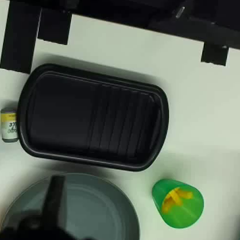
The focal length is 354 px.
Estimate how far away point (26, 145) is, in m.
0.589
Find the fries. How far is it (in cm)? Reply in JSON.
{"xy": [176, 198], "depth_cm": 60.8}
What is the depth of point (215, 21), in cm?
59.5
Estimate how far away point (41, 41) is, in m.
0.583
